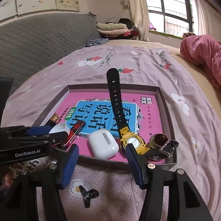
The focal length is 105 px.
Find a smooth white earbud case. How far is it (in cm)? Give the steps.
Pixel: (103, 145)
Edge pixels: (91, 149), (114, 139)
Apparent size = sqrt((114 - 91)^2 + (149 - 139)^2) = 25 px
Actual size ≈ 4.4 cm
Depth = focal length * actual size / apparent size = 105 * 4.4 / 25 = 18.5 cm
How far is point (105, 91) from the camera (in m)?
0.32
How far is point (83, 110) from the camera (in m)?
0.27
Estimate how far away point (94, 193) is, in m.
0.14
